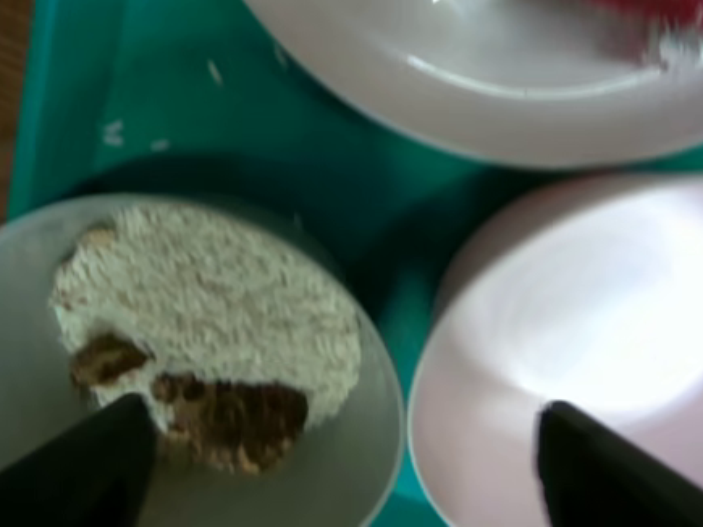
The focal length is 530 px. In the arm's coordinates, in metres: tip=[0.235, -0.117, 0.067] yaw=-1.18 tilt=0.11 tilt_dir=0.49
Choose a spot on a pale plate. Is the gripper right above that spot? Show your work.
Pale plate: at (430, 28)
Spot straight below the gripper: (346, 275)
Offset right in the image: about 0.021 m
Offset up in the image: about 0.069 m
Image right, in the arm's axes = (cos(yaw), sin(yaw)) = (cos(-1.18), sin(-1.18)) = (0.381, -0.925)
Image up, in the arm's axes = (-sin(yaw), cos(yaw)) = (0.925, 0.381)
Move = offset right * image right + offset up * image up = 0.021 * (0.381, -0.925) + 0.069 * (0.925, 0.381) = (0.072, 0.007) m
Target = tip + move = (0.235, -0.117) + (0.072, 0.007) = (0.307, -0.110) m
Distance to move = sqrt(0.072^2 + 0.007^2) = 0.072 m
Lined up (within 0.02 m)? 0.072 >= 0.02, so no
